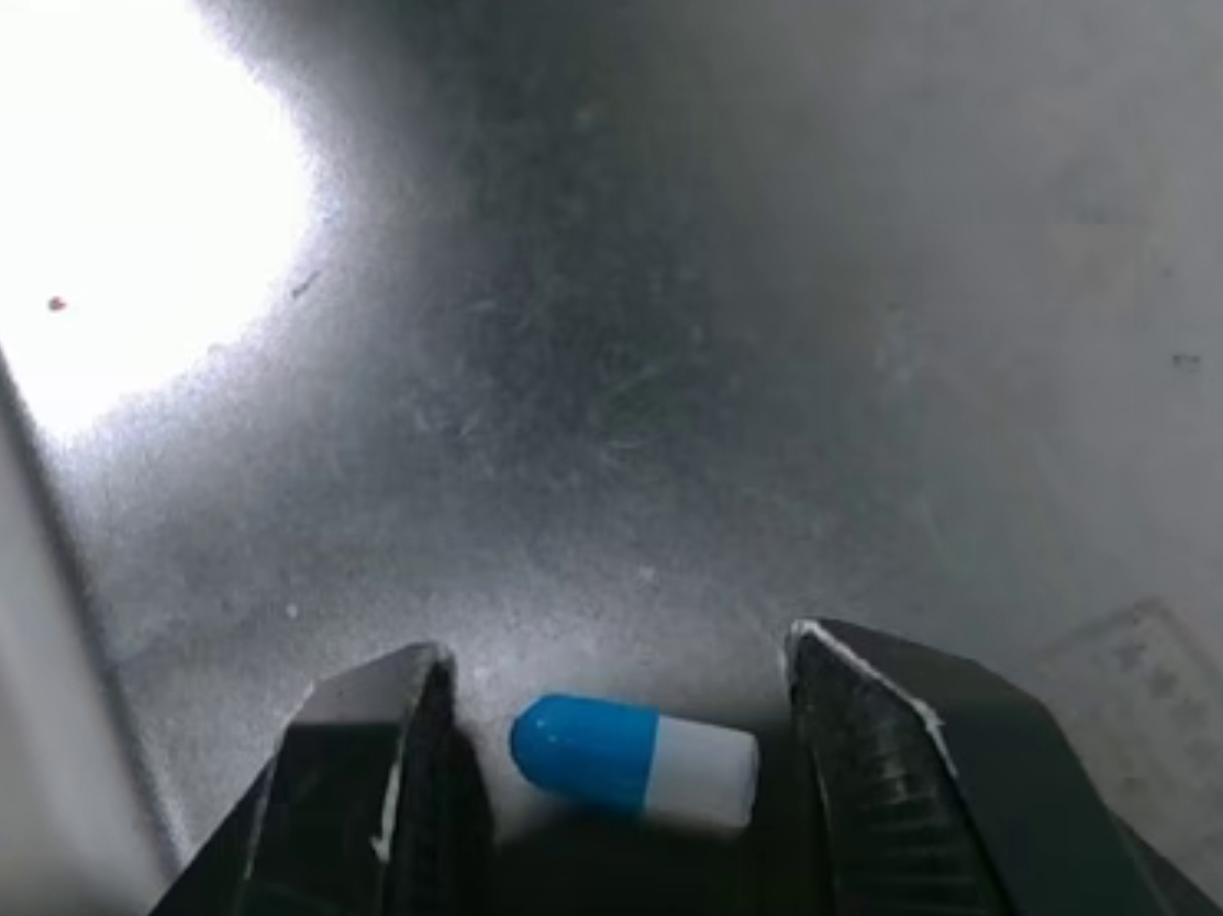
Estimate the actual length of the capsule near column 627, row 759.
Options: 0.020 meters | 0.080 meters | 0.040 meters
0.020 meters
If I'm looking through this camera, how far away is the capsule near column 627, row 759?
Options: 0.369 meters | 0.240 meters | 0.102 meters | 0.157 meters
0.102 meters
